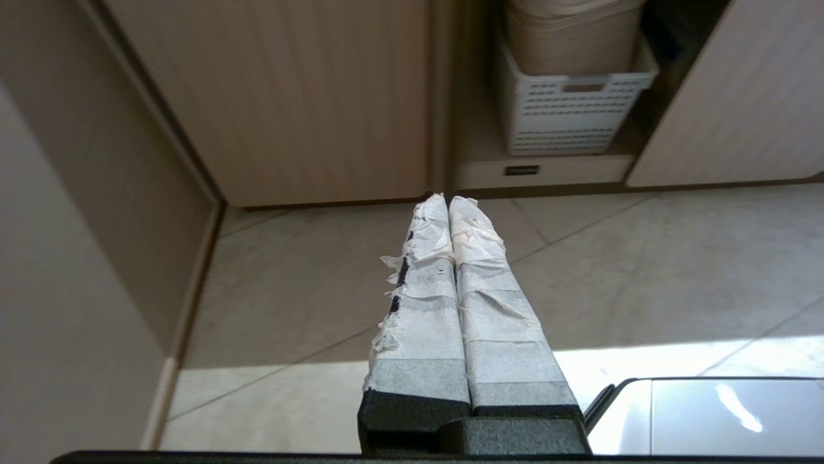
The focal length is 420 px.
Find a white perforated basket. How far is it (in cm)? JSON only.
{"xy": [564, 111], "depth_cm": 81.4}
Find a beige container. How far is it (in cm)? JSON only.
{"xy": [573, 36], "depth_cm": 70.6}
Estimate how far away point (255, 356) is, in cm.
74.9
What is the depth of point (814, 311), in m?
0.769
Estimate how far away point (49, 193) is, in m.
0.487
